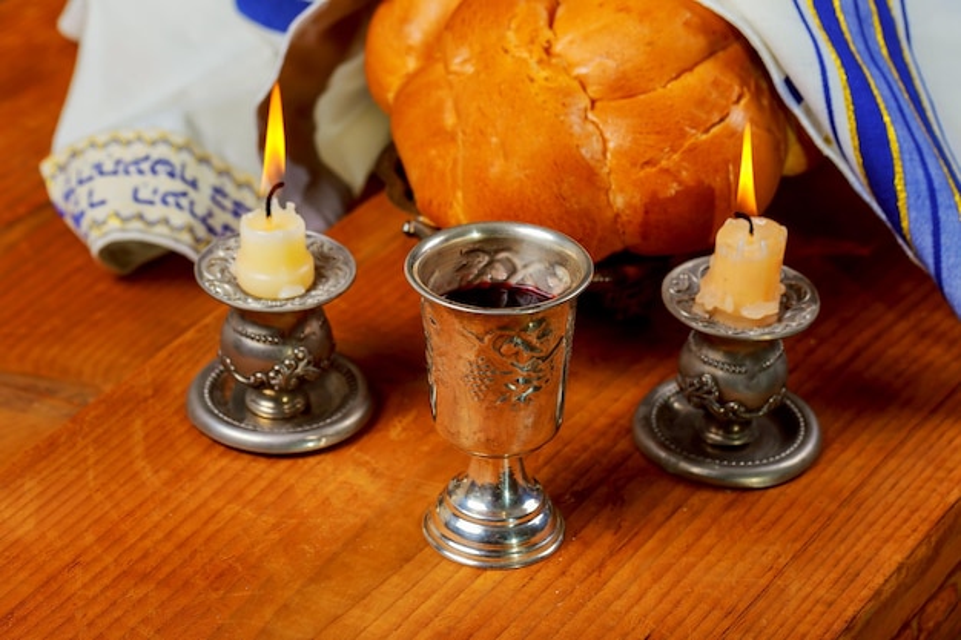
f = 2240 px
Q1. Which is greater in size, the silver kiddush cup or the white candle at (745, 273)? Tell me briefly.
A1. The silver kiddush cup comes out bigger.

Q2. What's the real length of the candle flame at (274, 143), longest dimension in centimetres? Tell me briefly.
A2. Around 4.6 cm, longest side.

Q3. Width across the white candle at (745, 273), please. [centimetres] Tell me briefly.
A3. It measures about 3.0 cm.

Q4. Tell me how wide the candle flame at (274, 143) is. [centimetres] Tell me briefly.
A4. My estimate is 0.9 cm.

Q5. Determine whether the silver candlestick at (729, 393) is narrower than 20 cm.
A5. yes

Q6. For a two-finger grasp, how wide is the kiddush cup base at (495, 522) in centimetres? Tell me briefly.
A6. Roughly 5.7 cm.

